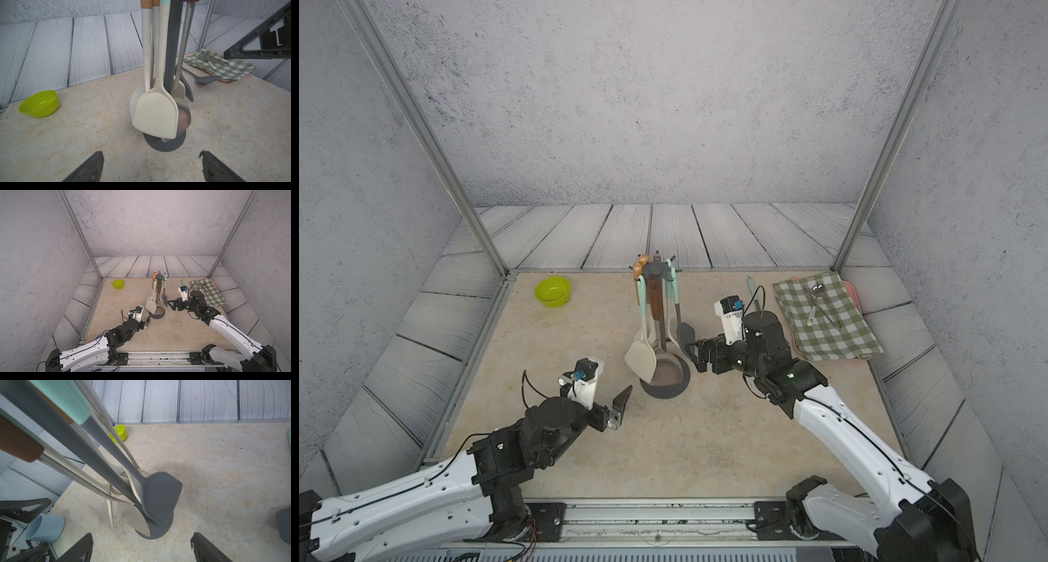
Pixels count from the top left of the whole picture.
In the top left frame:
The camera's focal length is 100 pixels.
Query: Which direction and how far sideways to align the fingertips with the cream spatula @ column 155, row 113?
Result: Probably 13 mm right.
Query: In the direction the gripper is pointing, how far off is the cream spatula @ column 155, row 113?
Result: I'd say 105 mm.
